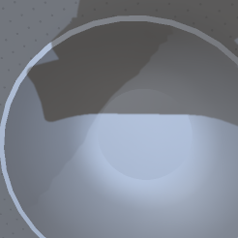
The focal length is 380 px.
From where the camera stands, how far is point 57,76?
247mm

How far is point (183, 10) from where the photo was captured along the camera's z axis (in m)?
0.25

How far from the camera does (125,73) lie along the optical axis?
0.26 meters

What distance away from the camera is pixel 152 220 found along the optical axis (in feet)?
0.90

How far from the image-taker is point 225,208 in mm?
249

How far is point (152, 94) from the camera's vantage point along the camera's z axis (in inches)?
10.49

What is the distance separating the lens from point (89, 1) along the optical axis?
0.26 meters
